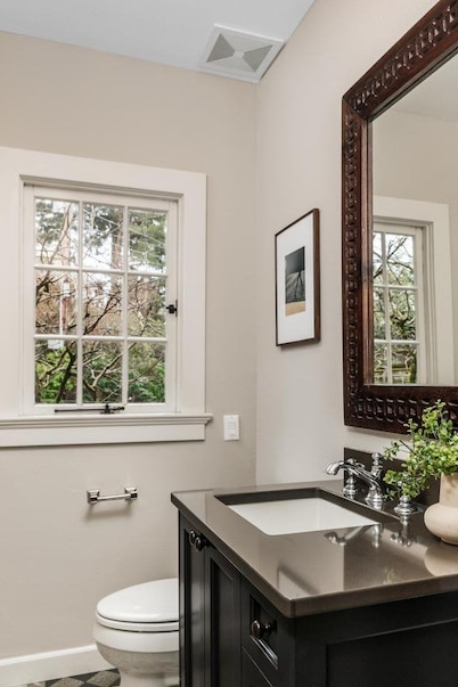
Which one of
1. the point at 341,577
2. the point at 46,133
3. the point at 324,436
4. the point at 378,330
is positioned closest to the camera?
the point at 341,577

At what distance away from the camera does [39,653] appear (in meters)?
2.31

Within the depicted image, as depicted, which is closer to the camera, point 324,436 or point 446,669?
point 446,669

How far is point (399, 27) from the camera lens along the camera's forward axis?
168 centimetres

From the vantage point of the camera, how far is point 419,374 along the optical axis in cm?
152

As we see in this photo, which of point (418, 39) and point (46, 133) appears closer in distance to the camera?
point (418, 39)

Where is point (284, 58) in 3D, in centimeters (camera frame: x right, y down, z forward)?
(24, -122, 249)

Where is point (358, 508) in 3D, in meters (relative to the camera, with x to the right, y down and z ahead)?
(0.36, 0.46, 1.49)

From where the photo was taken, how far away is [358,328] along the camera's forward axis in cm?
179

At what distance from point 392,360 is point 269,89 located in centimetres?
161

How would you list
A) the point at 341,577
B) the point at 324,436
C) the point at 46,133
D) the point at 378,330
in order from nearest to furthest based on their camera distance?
the point at 341,577, the point at 378,330, the point at 324,436, the point at 46,133

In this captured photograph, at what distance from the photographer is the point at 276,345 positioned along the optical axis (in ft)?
8.16

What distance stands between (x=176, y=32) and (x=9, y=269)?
1.21 metres

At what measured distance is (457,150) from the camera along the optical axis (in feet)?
4.63

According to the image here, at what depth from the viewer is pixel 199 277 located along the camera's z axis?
2640 mm

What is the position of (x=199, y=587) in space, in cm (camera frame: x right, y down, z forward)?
(-8, 66, 147)

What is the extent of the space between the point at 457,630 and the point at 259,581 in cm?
38

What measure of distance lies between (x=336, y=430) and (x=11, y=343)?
1.38 metres

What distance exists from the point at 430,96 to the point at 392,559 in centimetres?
120

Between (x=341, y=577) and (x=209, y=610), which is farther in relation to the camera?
(x=209, y=610)

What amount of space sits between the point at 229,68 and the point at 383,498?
2105mm

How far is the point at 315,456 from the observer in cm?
210

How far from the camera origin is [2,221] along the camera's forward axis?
2379mm
